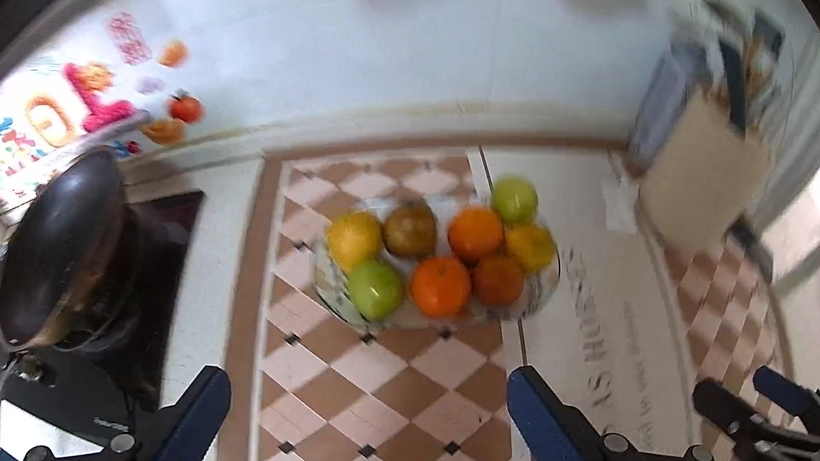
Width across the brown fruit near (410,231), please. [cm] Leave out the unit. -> 5.4
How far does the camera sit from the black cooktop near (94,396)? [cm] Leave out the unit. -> 35.8
